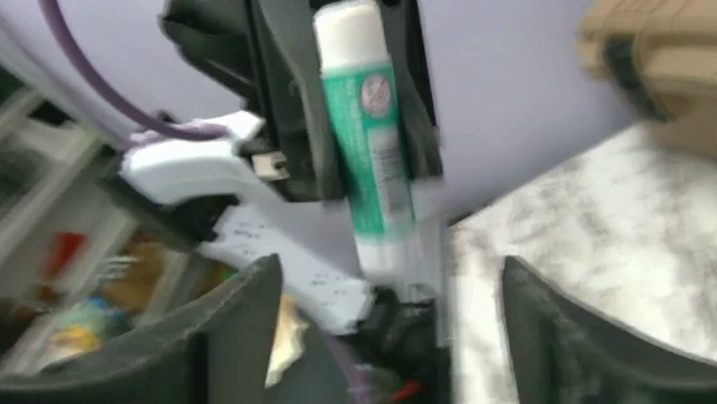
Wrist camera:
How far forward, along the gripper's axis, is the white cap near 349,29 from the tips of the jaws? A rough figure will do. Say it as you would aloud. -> Thirty-six millimetres
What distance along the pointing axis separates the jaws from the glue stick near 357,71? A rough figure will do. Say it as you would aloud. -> Twenty-nine millimetres
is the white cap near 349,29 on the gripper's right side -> No
